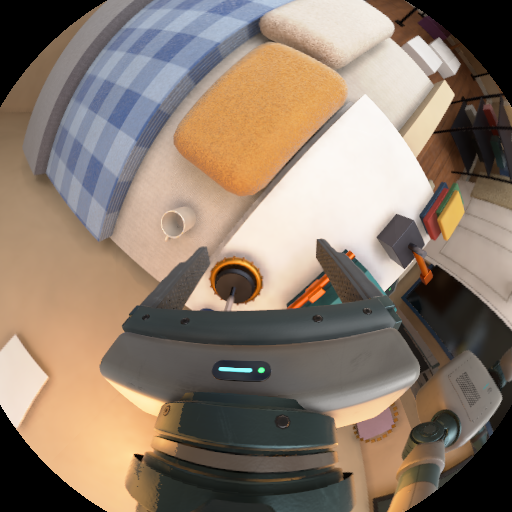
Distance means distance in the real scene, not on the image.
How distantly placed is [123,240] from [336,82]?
82.6cm

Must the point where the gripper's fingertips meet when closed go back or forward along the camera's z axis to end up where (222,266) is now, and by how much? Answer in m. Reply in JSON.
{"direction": "forward", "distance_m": 0.235}

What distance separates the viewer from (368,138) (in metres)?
0.32

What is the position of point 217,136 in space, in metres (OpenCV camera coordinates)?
(-0.077, -0.239, 0.296)

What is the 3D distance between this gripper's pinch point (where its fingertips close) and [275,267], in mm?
277

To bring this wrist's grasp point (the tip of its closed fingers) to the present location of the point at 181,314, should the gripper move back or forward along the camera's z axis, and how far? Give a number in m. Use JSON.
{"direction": "back", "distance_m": 0.130}

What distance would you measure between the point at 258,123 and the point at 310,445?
0.39 m

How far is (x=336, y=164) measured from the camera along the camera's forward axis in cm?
36.3

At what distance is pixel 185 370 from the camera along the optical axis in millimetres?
48

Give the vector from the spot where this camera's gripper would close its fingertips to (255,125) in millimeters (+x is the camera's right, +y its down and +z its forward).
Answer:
(-8, -245, 71)

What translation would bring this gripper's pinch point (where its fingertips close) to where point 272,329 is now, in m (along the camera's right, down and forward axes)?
(0.000, 0.034, -0.142)

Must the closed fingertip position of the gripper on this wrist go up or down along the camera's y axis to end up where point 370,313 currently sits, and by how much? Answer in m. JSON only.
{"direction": "down", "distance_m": 0.030}

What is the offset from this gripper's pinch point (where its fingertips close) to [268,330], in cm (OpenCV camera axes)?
(-0.2, 3.4, -14.2)

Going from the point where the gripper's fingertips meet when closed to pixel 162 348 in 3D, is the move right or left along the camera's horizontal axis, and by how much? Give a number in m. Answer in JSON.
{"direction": "left", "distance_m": 0.043}

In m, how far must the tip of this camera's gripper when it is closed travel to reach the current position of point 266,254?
0.26

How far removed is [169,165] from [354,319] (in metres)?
0.58

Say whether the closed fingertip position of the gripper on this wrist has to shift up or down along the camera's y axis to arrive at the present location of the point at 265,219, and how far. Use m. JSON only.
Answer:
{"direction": "up", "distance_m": 0.084}

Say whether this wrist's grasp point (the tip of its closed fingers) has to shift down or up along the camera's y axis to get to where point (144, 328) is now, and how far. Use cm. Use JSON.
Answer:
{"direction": "down", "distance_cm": 3.9}

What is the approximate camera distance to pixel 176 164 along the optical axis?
0.45 meters

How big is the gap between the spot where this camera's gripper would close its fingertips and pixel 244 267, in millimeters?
242
